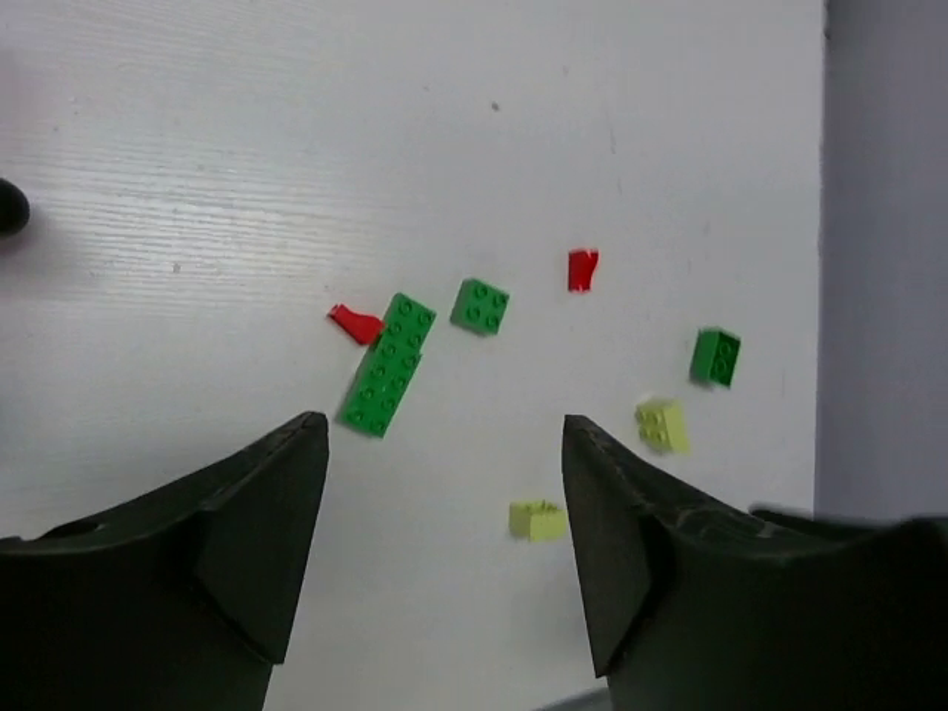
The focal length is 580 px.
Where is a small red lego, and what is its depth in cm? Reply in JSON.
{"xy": [363, 326], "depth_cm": 38.5}
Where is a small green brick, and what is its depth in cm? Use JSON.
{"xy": [479, 311], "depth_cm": 41.4}
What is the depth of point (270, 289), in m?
0.37
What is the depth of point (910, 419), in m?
0.59
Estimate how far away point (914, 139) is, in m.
0.58
